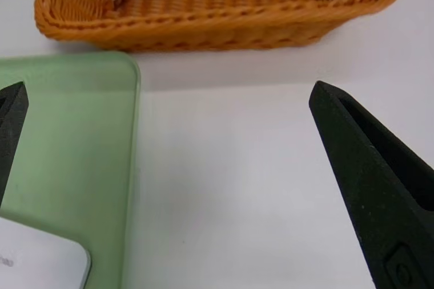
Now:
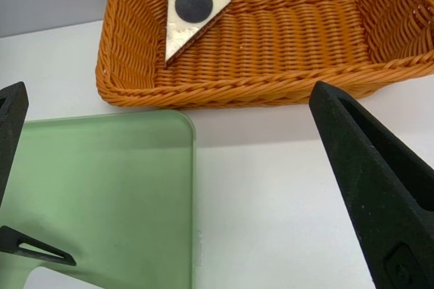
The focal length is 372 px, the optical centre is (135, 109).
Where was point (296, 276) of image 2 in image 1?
[230, 215]
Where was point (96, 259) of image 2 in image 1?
[31, 201]
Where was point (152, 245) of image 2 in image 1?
[89, 187]
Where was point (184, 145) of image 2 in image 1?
[127, 88]
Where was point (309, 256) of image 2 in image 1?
[244, 196]
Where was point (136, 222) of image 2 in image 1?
[75, 164]
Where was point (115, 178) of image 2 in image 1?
[55, 121]
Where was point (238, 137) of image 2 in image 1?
[184, 81]
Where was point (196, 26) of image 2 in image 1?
out of view
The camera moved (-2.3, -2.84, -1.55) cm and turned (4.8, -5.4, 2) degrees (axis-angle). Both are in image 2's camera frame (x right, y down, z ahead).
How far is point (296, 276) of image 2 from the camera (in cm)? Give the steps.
Same point in image 1: (230, 215)
Lens distortion: small
With the camera's turn undone = (230, 215) rotated by (-4.8, 5.4, -2) degrees = (276, 249)
Shift in y = 249 - 276 = -27 px
Pixels from centre = 249 - 109 = 140 px
Depth = (focal length × move down - pixels from centre × move ahead) / shift = (372 × (-2.84) - 140 × (-1.55)) / (-27) = (-1056.48 - (-217)) / (-27) = -839.48 / (-27) = 31.1 cm
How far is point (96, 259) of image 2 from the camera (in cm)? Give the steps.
Same point in image 1: (31, 201)
Lens distortion: small
With the camera's turn undone = (31, 201) rotated by (-4.8, 5.4, -2) degrees = (70, 236)
Shift in x = 70 - 96 = -26 px
Pixels from centre = 70 - 135 = -65 px
Depth = (focal length × move right - pixels from centre × move ahead) / shift = (372 × (-2.3) - (-65) × (-1.55)) / (-26) = (-855.6 - 100.75) / (-26) = -956.35 / (-26) = 36.8 cm
